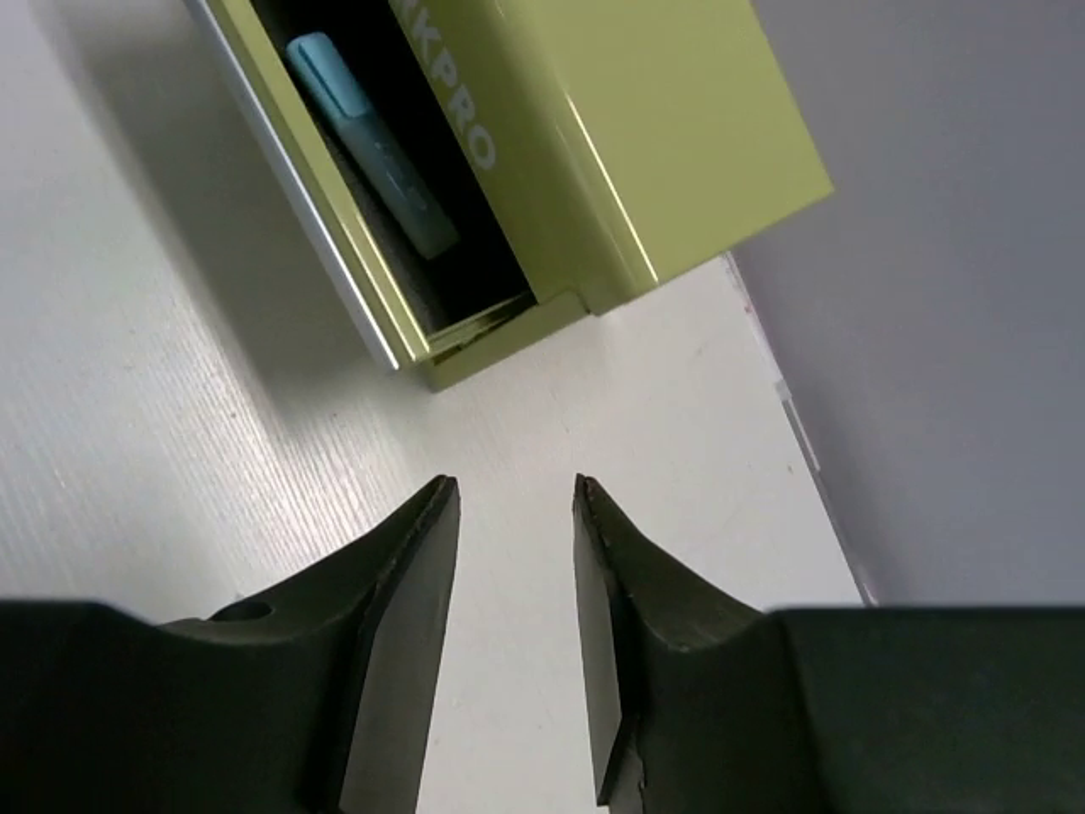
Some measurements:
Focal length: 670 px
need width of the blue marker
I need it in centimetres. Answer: That'd be about 2 centimeters.
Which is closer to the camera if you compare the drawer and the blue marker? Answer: That would be the drawer.
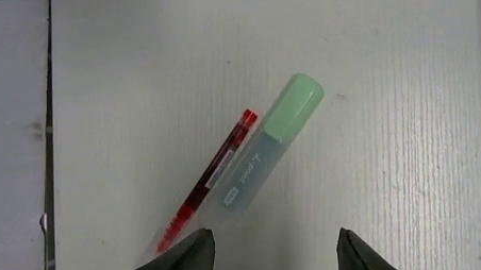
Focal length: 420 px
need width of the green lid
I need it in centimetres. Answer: That'd be about 2 centimeters.
